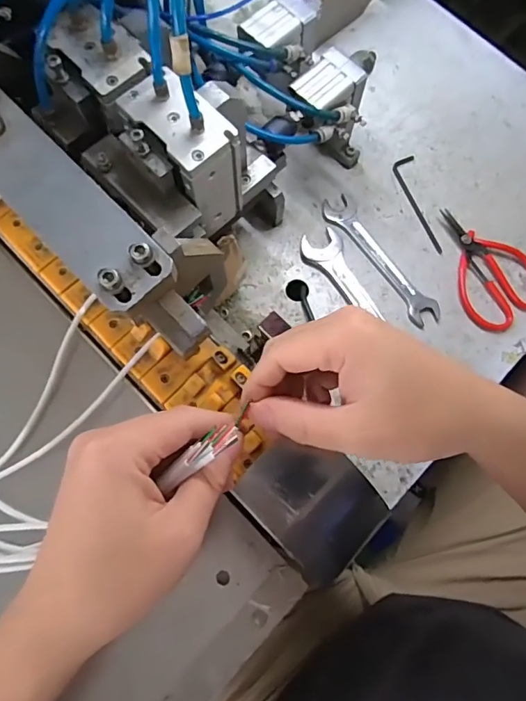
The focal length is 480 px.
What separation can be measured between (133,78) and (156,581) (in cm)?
28.7

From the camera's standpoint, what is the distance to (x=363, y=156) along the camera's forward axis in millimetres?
501

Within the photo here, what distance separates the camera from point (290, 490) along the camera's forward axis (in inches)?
11.22

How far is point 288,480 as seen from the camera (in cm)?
28.7

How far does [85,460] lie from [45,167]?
159 millimetres

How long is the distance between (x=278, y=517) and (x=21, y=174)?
23.8 cm

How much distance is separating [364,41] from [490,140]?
0.614ft

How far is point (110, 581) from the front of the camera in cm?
20.0

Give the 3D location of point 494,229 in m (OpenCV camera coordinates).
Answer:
(0.246, -0.130, 0.485)

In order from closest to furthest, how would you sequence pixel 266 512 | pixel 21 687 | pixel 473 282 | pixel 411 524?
pixel 21 687 → pixel 266 512 → pixel 473 282 → pixel 411 524

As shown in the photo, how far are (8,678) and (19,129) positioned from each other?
26.0 cm

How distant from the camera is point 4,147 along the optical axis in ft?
0.858

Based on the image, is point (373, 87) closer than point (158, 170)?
No

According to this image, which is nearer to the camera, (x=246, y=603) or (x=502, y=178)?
(x=246, y=603)

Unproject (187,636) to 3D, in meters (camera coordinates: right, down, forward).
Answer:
(-0.042, 0.162, 0.285)

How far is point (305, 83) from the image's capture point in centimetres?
39.4

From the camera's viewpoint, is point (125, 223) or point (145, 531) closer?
point (145, 531)

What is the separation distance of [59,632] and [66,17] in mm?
344

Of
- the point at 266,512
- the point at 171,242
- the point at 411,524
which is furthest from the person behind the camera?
the point at 411,524

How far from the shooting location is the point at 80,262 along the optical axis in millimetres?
246

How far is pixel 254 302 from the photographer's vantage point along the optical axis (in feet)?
1.510

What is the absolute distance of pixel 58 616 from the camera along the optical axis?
0.637 ft

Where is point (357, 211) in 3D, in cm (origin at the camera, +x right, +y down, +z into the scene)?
(9.9, -14.6, 48.1)
